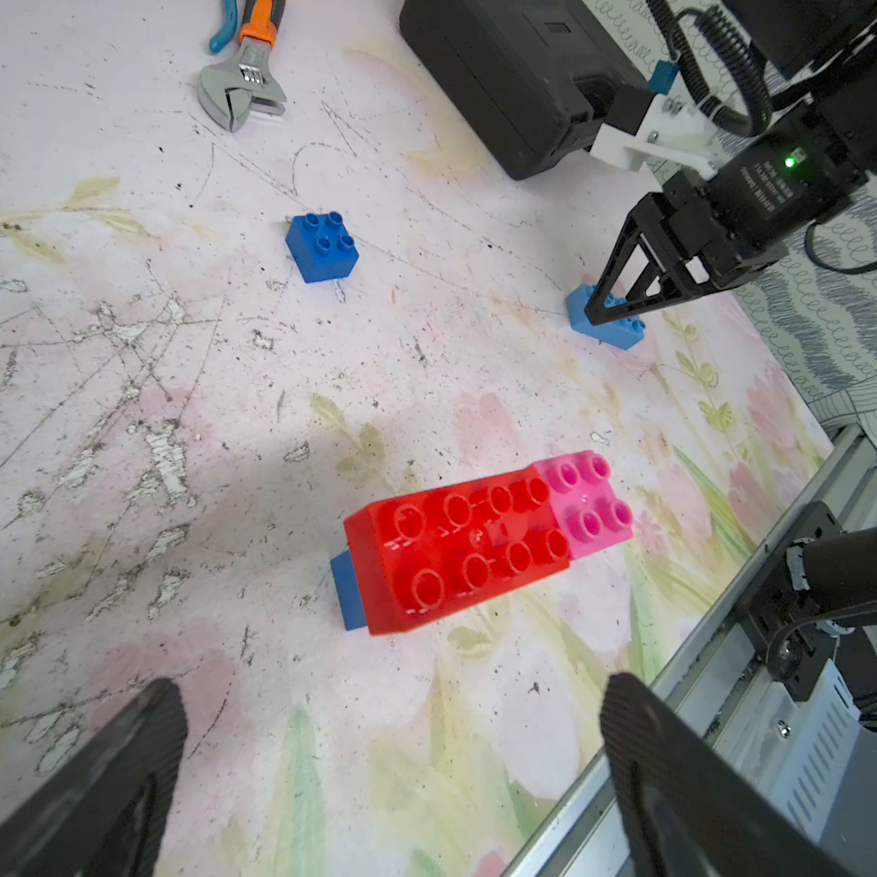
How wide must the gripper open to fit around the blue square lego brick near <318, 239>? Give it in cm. 3.6 cm.
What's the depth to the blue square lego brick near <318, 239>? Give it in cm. 28.5 cm.
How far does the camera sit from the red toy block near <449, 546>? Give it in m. 0.138 m.
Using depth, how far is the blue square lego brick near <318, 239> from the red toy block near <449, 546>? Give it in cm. 20.7 cm.
